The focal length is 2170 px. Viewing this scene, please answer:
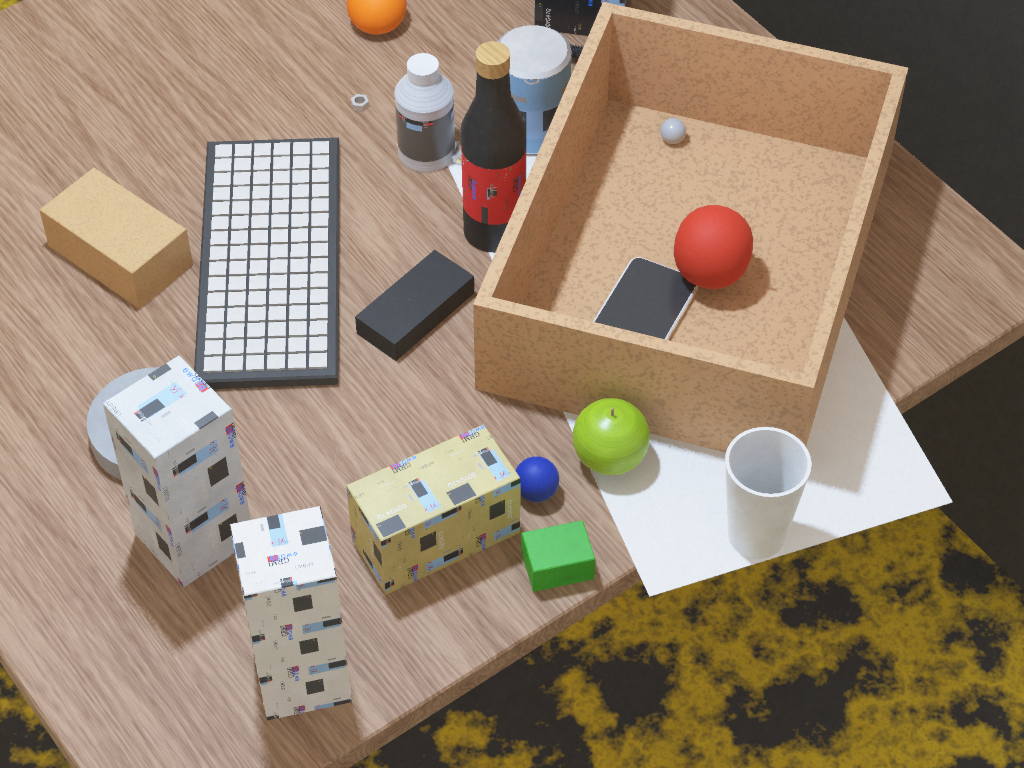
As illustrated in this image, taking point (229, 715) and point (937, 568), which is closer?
point (229, 715)

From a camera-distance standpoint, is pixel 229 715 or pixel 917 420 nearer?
pixel 229 715

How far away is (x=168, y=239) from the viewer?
2004 millimetres

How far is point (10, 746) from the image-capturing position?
2.557 m

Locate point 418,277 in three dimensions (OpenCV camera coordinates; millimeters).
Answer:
(-87, -99, 2011)

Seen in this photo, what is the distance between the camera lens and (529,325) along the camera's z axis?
6.120 ft

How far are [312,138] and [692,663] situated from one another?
865mm

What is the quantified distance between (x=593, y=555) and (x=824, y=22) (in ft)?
2.921

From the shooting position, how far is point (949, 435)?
265.7 centimetres

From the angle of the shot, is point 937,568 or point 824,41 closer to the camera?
point 824,41

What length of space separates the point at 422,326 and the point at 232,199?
246 millimetres

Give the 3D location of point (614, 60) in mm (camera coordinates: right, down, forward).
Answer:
(101, -319, 2138)

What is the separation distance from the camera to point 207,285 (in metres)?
2.020

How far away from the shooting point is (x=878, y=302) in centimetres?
202.5

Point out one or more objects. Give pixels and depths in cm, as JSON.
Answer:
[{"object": "box", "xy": [116, 237], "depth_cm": 200.5}, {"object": "bottle", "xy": [492, 151], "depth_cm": 195.2}]

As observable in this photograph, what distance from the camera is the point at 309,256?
2.042 m

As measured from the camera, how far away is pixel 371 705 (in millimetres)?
1765

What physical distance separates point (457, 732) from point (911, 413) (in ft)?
2.270
